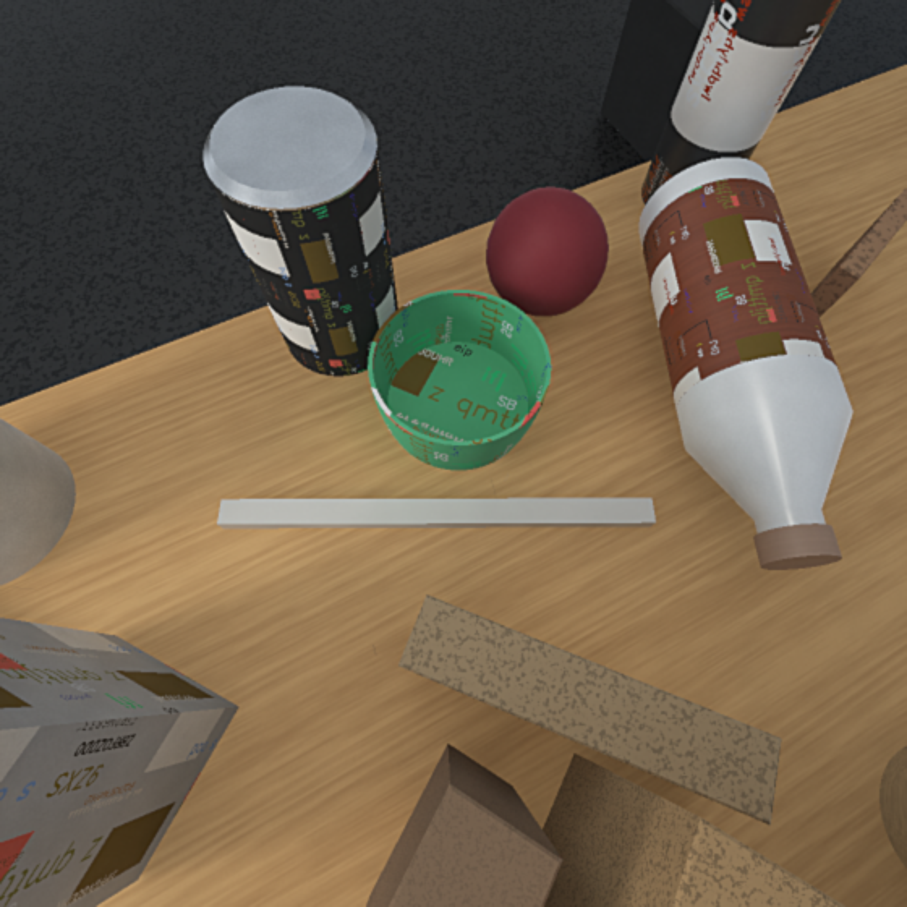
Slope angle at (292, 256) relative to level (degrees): 90°
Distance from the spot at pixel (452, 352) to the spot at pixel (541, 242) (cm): 7.6 cm
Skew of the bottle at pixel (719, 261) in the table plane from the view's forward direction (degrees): 3°
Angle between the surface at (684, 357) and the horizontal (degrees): 78°
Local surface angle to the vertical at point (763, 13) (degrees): 0°
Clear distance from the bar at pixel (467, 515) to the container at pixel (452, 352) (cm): 1.6 cm
